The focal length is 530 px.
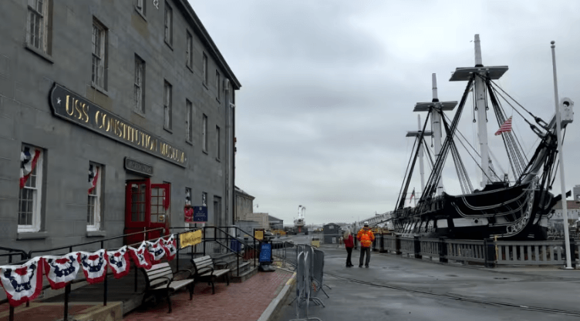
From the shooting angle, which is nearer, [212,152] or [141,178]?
[141,178]

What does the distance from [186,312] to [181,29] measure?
15426mm

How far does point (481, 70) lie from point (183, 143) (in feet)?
108

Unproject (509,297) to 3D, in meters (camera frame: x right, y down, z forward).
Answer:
(5.06, 3.16, 12.23)

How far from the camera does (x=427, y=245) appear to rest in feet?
84.6

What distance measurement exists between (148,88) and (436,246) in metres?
14.7

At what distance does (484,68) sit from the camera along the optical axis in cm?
4647

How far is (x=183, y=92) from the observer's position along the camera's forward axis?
22.6 m

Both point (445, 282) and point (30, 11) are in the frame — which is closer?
point (30, 11)

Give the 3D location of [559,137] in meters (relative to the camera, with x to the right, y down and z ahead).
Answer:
(10.60, -0.91, 20.88)

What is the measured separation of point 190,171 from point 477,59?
112 feet

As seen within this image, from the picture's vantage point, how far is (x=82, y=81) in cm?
1332

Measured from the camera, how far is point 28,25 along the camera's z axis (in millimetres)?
11372

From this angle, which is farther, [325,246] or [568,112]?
[325,246]

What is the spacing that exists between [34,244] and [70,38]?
5011 mm

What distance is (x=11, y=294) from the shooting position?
20.8 feet

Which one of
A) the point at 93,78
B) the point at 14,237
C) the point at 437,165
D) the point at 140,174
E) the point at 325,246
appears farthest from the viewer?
the point at 437,165

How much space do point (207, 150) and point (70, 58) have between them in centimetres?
1424

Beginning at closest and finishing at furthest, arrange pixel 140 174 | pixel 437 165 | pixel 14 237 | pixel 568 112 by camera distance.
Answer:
pixel 14 237 → pixel 140 174 → pixel 568 112 → pixel 437 165

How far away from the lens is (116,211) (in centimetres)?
1547

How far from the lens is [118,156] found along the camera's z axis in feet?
50.7

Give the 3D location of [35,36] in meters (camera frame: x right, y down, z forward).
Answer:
(-5.58, -2.73, 11.71)

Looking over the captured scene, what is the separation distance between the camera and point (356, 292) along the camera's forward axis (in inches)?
551
